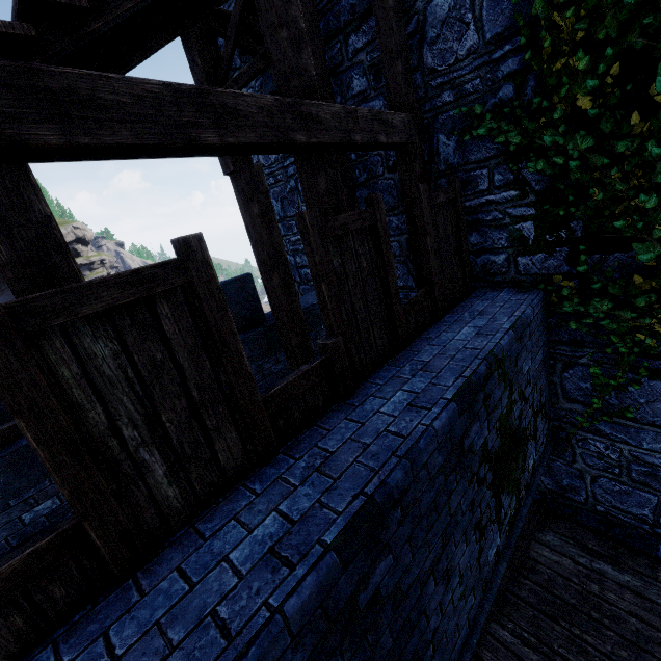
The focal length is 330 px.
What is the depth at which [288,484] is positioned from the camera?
2.27m

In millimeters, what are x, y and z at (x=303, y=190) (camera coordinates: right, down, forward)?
(-288, -1520, 3628)

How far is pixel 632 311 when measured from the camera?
3997mm

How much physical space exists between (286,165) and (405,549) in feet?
24.9

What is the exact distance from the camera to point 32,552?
1.59 metres

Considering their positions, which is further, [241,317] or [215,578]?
[241,317]

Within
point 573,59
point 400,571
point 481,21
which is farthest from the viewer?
point 481,21

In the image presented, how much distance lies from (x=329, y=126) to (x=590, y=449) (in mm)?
5779

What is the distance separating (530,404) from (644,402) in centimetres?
144

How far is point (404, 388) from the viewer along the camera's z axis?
3.06 metres

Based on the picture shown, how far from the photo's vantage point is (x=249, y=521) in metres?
2.06

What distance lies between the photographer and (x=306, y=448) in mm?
2591

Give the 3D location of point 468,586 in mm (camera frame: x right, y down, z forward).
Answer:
(1312, 2442, 3155)

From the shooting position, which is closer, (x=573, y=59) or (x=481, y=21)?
(x=573, y=59)

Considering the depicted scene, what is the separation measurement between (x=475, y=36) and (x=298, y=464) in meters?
5.31

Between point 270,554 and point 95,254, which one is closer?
point 270,554

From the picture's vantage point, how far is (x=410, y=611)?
237 centimetres

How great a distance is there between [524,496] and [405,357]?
8.91 ft

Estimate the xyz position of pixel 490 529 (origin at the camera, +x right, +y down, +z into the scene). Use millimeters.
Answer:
(1689, 2109, 3508)

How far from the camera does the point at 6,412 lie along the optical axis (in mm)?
3936

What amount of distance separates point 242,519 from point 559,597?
513 centimetres

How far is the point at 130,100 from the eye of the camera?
6.48 ft

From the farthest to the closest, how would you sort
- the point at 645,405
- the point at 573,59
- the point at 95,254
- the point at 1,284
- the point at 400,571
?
the point at 95,254
the point at 1,284
the point at 645,405
the point at 573,59
the point at 400,571
